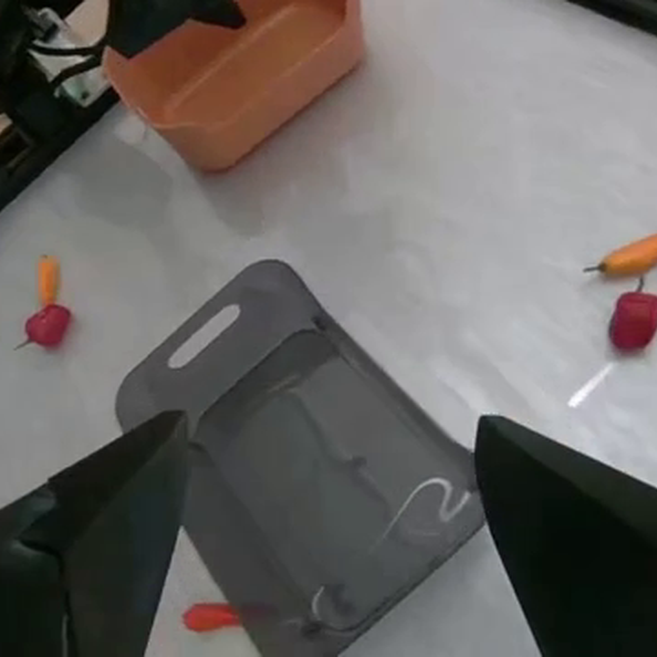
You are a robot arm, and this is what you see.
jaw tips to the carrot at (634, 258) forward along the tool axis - 25.1 cm
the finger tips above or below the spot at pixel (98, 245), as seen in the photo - Below
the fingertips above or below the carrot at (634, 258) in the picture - Below
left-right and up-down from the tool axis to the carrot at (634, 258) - Right by 20.0 cm, down by 2.6 cm
